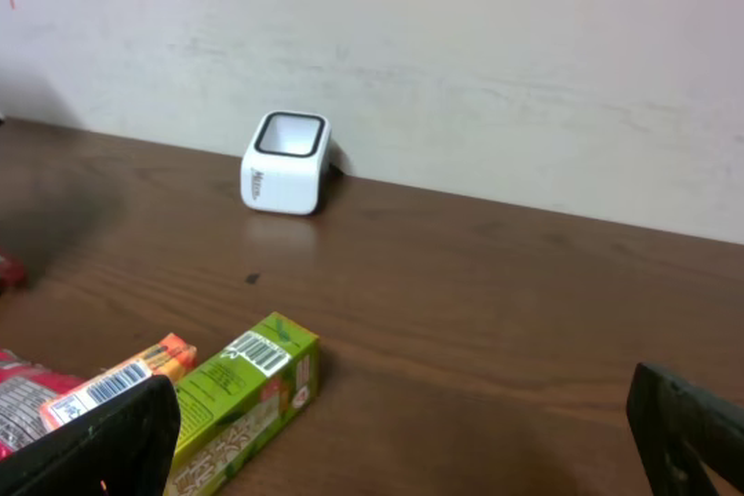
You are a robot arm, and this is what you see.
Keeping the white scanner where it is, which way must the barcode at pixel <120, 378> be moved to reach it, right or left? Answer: Right
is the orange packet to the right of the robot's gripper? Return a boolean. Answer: False
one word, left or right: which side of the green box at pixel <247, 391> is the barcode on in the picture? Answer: Left
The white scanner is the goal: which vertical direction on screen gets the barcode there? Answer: Up
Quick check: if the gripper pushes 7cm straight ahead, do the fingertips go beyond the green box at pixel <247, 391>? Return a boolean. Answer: False
